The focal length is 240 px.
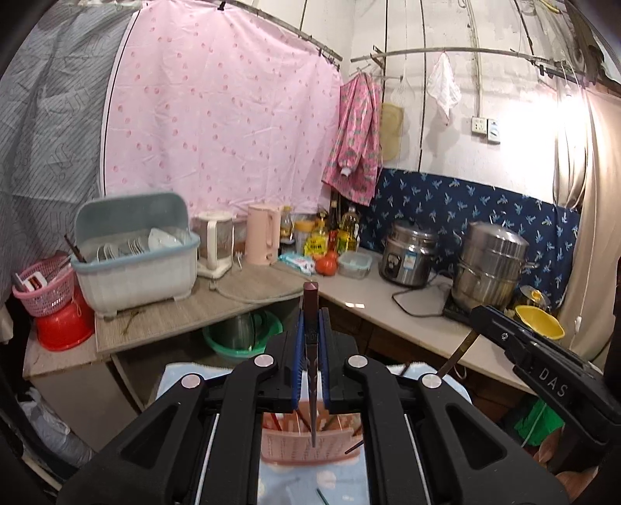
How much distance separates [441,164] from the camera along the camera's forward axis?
1.120 m

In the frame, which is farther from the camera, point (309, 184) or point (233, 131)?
point (309, 184)

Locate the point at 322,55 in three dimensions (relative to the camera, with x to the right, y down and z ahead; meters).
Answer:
(0.065, -1.126, 1.030)

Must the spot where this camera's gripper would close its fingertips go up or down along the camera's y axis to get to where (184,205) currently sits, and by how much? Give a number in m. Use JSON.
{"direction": "up", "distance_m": 0.185}

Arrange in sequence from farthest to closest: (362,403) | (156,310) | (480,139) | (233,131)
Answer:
(480,139) → (233,131) → (156,310) → (362,403)

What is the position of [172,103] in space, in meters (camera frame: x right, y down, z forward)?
(-0.482, -0.518, 0.611)

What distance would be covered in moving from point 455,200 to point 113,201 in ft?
4.565

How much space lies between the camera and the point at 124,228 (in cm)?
62.5

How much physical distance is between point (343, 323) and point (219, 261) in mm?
585

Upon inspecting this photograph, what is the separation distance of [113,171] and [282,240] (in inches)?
32.71

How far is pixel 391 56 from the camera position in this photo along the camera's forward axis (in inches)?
43.43

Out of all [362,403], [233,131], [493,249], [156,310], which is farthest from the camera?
[233,131]

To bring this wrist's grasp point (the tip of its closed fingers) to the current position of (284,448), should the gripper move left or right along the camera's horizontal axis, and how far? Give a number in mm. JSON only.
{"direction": "left", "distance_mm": 41}

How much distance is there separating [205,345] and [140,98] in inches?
39.83

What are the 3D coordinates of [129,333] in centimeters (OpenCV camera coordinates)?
(-47.4, 21.0, 46.3)

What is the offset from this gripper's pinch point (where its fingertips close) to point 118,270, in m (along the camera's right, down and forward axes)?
(-0.492, 0.012, 0.333)

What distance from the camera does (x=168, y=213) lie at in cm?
69.8

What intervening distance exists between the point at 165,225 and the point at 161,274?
0.752ft

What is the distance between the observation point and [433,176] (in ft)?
3.506

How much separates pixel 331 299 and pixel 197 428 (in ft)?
2.765

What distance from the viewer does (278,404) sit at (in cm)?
6.6

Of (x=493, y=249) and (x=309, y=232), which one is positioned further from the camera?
(x=309, y=232)

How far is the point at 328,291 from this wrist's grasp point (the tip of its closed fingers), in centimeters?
79.3

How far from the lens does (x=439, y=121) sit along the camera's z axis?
1.062m

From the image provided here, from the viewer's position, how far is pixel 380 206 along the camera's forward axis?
1.338 metres

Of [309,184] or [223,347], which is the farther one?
[309,184]

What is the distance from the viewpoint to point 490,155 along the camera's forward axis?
912 mm
